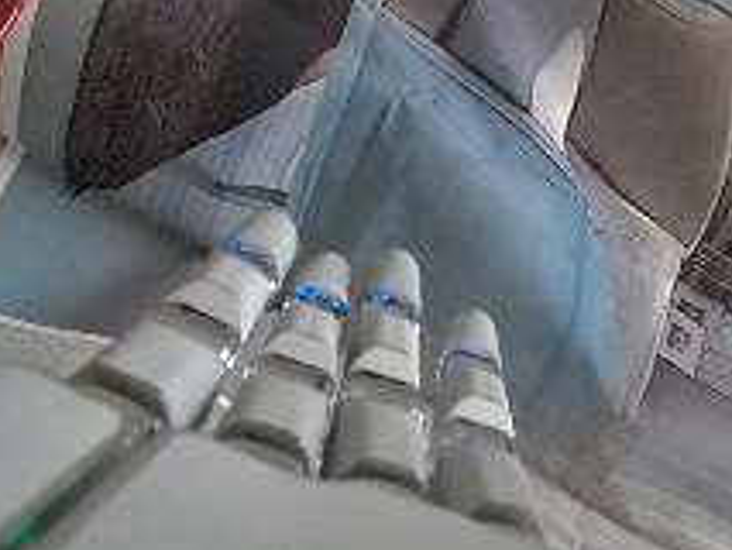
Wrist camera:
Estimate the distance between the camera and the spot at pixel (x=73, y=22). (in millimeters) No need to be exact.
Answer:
609mm
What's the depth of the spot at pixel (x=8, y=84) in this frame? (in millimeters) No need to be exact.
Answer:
648mm
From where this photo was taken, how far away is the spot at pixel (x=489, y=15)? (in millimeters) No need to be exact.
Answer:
670mm
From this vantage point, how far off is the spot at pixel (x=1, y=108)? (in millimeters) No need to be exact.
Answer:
669mm
